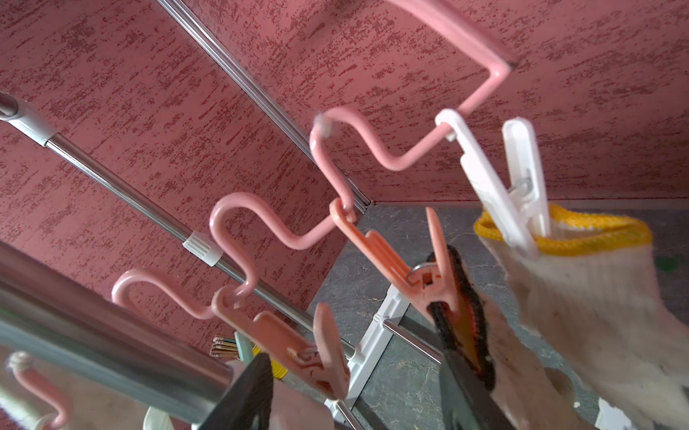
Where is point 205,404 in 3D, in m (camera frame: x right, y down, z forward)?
(-0.047, 0.060, 0.108)

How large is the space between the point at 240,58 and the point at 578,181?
0.810 meters

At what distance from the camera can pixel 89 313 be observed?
0.298 ft

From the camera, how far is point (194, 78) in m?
0.786

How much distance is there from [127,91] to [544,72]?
0.852m

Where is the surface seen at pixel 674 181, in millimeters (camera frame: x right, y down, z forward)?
(463, -44, 404)

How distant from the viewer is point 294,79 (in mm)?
724

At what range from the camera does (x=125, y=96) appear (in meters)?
0.714

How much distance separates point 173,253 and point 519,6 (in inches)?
33.08

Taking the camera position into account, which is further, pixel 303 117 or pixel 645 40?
pixel 303 117

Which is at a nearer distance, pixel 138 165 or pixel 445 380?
pixel 445 380

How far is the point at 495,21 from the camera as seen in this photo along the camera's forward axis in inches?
14.34

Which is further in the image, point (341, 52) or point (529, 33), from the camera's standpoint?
point (341, 52)

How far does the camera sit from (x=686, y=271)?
0.359 metres

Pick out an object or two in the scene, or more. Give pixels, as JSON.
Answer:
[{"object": "pink clip", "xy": [324, 345]}]

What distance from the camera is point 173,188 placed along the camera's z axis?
77.3 cm

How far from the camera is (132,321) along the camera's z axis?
9.9cm

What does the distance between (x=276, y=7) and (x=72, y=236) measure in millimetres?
632
